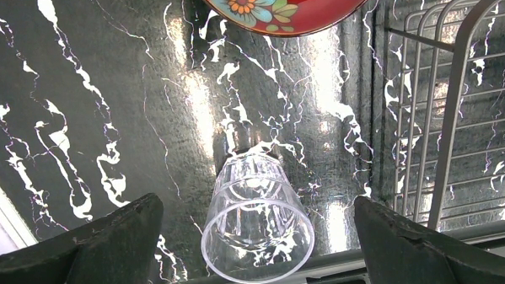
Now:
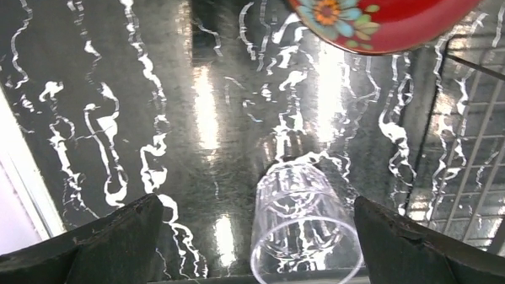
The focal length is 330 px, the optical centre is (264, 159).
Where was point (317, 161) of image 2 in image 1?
[270, 149]
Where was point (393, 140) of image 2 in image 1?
[341, 119]
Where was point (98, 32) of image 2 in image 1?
[31, 51]
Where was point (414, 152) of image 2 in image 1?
[366, 129]
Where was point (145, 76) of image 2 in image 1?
[85, 87]
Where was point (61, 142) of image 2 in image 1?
[20, 162]
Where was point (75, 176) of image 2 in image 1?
[39, 193]
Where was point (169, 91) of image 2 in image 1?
[111, 99]
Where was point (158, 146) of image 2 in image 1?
[112, 154]
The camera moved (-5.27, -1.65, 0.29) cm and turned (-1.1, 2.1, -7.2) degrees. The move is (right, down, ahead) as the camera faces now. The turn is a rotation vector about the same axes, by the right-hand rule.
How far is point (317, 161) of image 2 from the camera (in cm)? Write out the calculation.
Same point in image 1: (270, 149)
Lens distortion: small
With the camera's turn undone = (270, 149) rotated by (1.1, -2.1, 7.2) degrees = (260, 143)
Disparity in x = 260 - 317 = -57 px
Pixels from centre = 260 - 264 = -4 px
Depth = (focal length * move right - pixels from centre * move ahead) / disparity = (330 * (-5.27) - (-4) * 0.29) / (-57) = (-1739.1 - (-1.16)) / (-57) = -1737.94 / (-57) = 30.5 cm
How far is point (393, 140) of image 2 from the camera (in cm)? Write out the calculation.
Same point in image 1: (341, 119)
Lens distortion: small
With the camera's turn undone = (341, 119) rotated by (1.1, -2.1, 7.2) degrees = (333, 122)
Disparity in x = 333 - 393 = -60 px
Pixels from centre = 333 - 264 = 69 px
Depth = (focal length * move right - pixels from centre * move ahead) / disparity = (330 * (-5.27) - 69 * 0.29) / (-60) = (-1739.1 - 20.01) / (-60) = -1759.11 / (-60) = 29.3 cm
